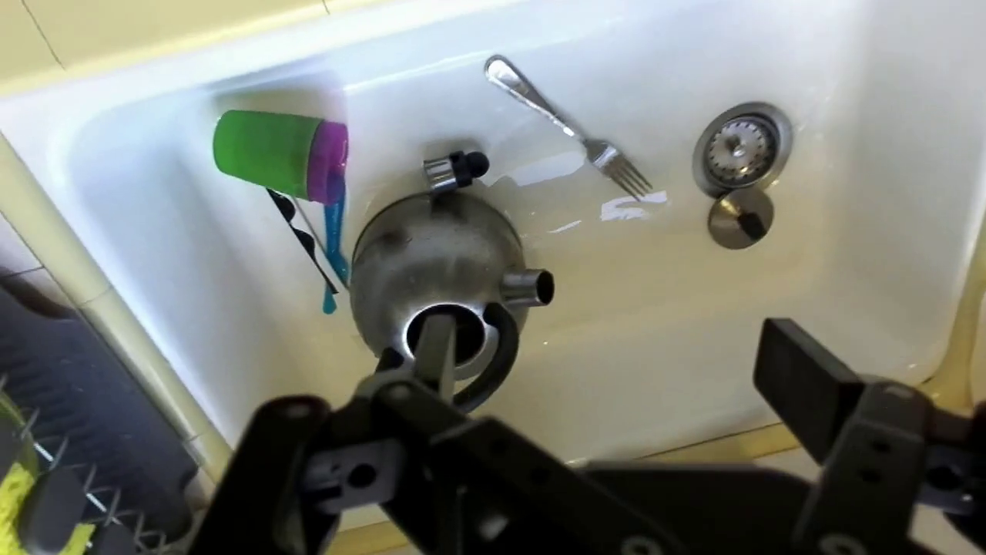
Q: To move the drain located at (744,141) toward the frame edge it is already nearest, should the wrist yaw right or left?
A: Left
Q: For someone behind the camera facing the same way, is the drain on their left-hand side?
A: No
